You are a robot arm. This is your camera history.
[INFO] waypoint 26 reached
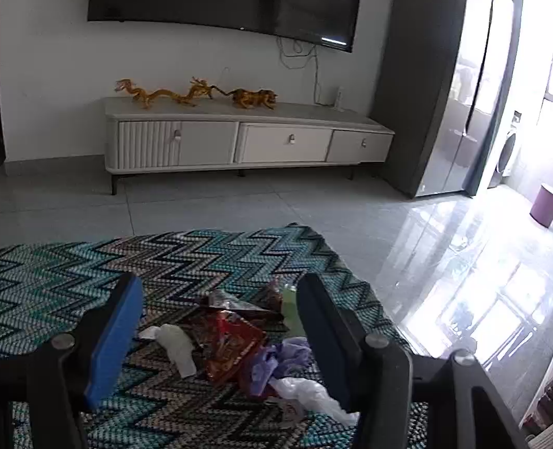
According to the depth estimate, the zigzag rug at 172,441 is 25.5 centimetres from the camera.
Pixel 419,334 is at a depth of 109.7 centimetres.
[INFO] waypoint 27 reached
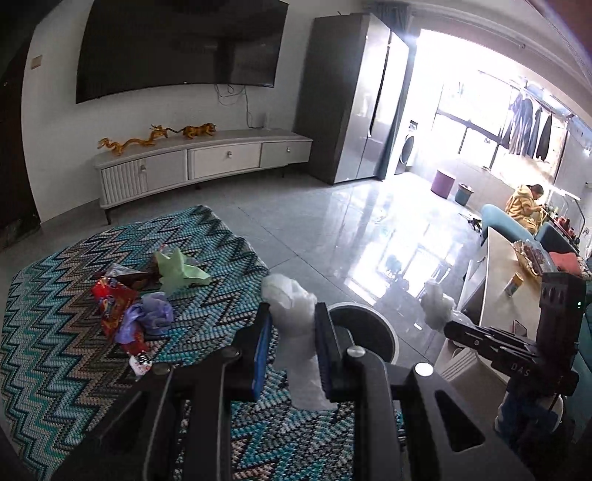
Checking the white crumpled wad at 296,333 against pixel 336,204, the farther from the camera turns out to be pixel 336,204.
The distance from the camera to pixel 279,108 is 185.7 centimetres.
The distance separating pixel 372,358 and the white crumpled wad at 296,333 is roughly 4.3 centimetres.
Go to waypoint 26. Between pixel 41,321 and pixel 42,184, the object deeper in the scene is pixel 42,184.
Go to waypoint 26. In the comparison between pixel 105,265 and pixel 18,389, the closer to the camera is pixel 18,389.
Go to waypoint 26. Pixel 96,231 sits 114.2 centimetres from the camera.
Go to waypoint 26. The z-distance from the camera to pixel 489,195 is 272.9 centimetres.
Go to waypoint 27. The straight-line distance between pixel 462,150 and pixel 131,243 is 413.8 centimetres.
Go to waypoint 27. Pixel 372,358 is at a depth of 7.2 centimetres.
